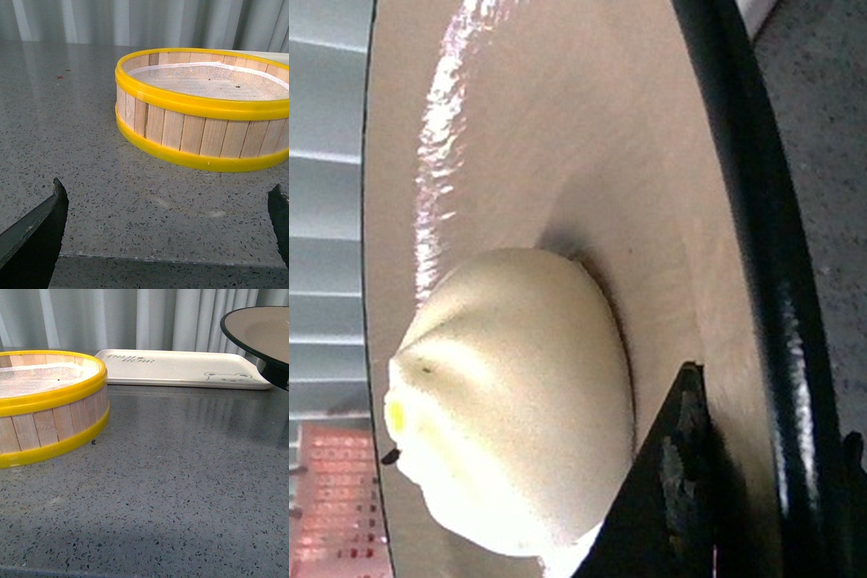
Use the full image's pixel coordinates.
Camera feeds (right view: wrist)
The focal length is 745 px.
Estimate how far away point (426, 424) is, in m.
0.14
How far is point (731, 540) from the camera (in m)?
0.08
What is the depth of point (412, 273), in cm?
24.8
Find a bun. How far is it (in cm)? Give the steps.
Location: (507, 394)
Edges: (452, 529), (582, 268)
Size in pixels = sqrt((582 - 452)^2 + (529 - 268)^2) = 292 px
True size ≈ 5.6 cm
Depth = focal length * true size / size in pixels = 745 * 5.6 / 292 = 14.3 cm
